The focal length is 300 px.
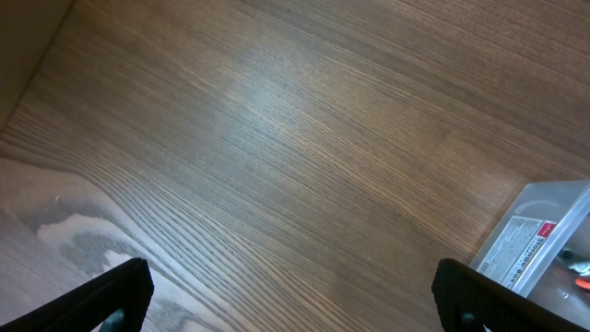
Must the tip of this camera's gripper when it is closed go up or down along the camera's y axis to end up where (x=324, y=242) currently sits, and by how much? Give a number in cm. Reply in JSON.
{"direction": "down", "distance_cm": 4.9}

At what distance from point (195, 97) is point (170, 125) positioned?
0.153 ft

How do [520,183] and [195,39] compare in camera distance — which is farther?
[195,39]

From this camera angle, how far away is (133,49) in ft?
1.208

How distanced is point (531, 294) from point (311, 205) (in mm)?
242

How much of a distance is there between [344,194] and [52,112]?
385mm

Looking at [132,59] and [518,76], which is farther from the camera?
[132,59]

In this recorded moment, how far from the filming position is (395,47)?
32.5 cm

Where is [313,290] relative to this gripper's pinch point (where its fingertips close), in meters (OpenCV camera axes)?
(0.021, 0.104, 0.236)

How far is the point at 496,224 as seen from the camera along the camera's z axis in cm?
30.8

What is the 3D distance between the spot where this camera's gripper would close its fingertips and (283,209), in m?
0.243

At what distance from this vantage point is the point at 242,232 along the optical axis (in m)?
0.344

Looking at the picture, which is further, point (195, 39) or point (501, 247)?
point (195, 39)

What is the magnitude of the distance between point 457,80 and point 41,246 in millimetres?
539

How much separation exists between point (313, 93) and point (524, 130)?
0.729 ft

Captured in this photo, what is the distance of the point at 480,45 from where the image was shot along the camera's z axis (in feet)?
1.029

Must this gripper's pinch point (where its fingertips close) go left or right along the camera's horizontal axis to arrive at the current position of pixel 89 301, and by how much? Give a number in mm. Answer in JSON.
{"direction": "left", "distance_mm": 46}

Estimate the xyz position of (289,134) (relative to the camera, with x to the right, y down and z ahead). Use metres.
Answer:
(-0.006, -0.037, 0.339)

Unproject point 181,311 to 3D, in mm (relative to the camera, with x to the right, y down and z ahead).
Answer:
(-136, 171, 353)

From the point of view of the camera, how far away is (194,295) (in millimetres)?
351

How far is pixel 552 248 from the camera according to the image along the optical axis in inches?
8.28

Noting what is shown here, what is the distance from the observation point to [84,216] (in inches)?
14.68

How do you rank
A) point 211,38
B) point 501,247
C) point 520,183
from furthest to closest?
point 211,38, point 520,183, point 501,247

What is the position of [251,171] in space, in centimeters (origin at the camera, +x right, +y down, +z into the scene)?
(-5.1, 0.5, 34.4)

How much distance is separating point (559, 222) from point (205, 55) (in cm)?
37.3

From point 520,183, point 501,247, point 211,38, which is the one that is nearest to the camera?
point 501,247

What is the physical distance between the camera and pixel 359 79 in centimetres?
33.0
